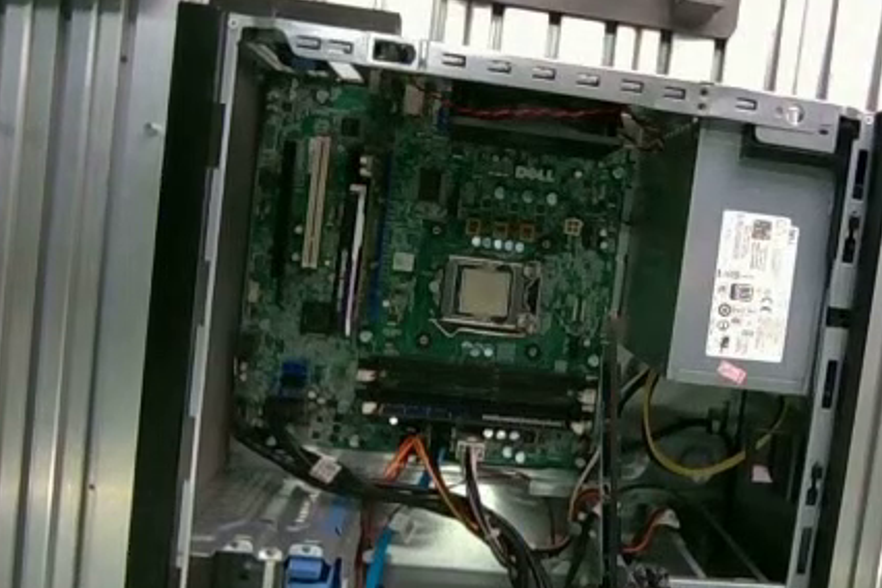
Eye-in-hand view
The estimated width of the CPU socket at (489, 295) is 0.06 m.
In this image, the depth of the CPU socket at (489, 295) is roughly 0.56 m.
